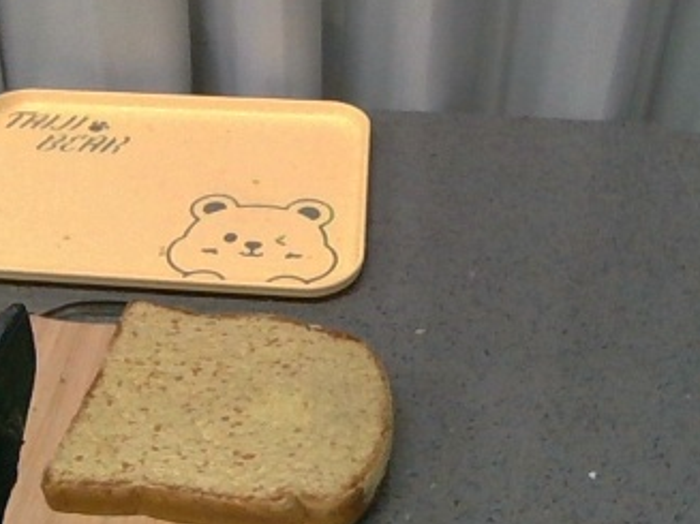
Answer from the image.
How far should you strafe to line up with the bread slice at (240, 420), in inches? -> It's 1.3 inches left.
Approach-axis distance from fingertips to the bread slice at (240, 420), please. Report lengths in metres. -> I'd say 0.195 metres.
